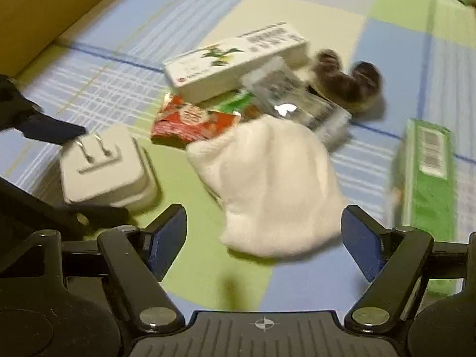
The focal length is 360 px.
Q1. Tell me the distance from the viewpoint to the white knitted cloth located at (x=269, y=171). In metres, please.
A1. Approximately 0.211 metres.

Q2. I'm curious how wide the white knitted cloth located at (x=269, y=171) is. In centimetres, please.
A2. I'd say 7.3 centimetres.

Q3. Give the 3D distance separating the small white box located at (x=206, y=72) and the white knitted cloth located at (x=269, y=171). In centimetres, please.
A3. approx 11.6 centimetres

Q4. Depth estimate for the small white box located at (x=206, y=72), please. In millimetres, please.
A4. Close to 290 millimetres.

